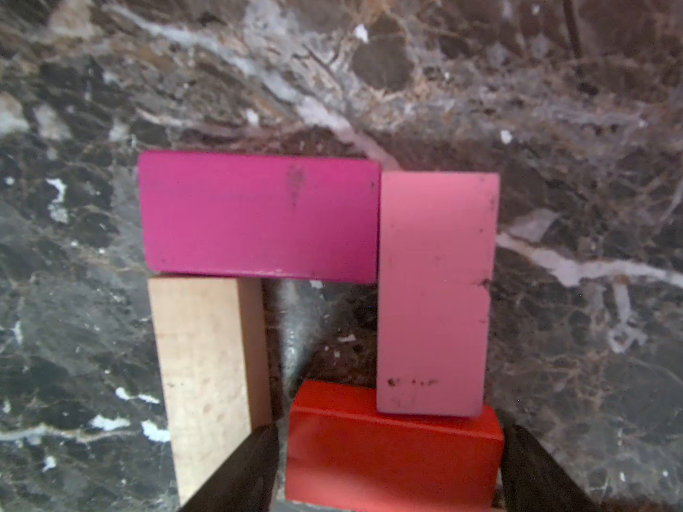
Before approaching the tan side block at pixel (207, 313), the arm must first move five centimetres to the left and four centimetres up.
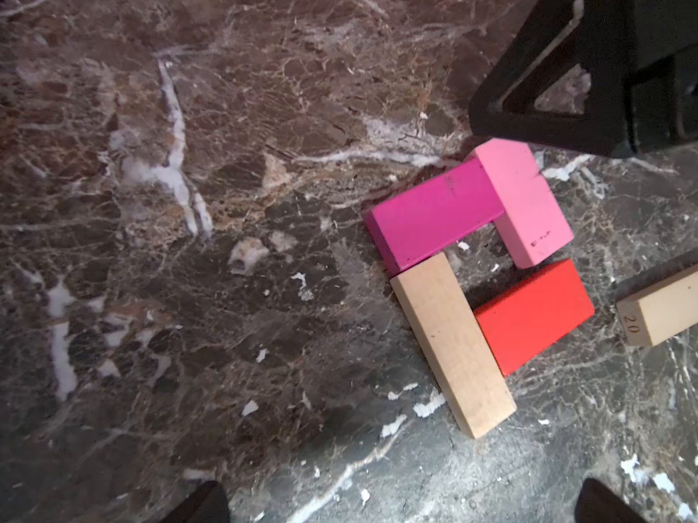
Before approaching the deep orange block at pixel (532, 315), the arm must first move six centimetres to the right and zero centimetres up.
